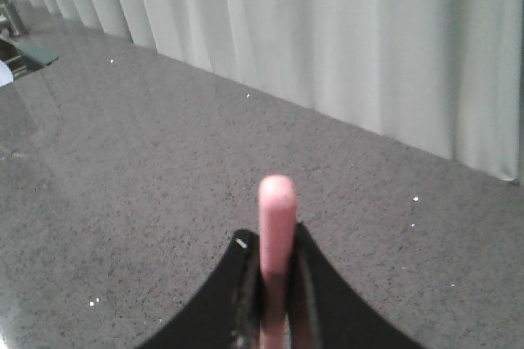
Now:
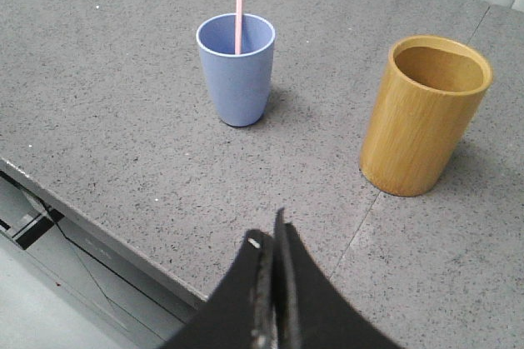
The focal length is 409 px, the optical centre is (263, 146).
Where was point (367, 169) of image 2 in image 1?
out of view
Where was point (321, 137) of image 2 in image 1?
out of view
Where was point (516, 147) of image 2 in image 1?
out of view
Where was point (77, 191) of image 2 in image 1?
out of view
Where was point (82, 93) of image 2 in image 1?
out of view
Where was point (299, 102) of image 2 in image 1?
out of view
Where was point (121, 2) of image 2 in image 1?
[165, 223]
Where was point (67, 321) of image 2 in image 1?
out of view
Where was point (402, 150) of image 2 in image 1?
out of view
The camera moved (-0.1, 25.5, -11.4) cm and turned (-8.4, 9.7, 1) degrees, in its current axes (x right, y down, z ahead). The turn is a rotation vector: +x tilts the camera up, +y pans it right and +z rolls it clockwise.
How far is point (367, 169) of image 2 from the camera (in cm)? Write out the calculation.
In image 1: out of view, so can't triangulate
Estimated depth ≈ 40.9 cm
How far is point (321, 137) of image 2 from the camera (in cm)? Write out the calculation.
In image 1: out of view, so can't triangulate
Estimated depth ≈ 45.8 cm
